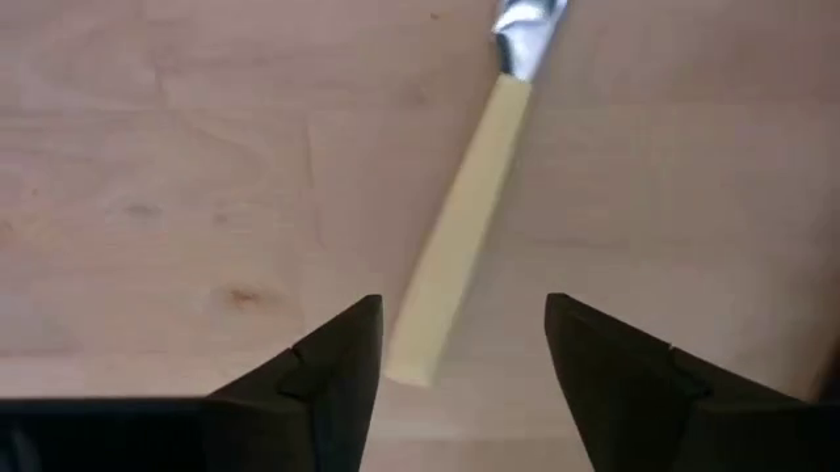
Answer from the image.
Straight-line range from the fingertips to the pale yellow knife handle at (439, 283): 46 mm.
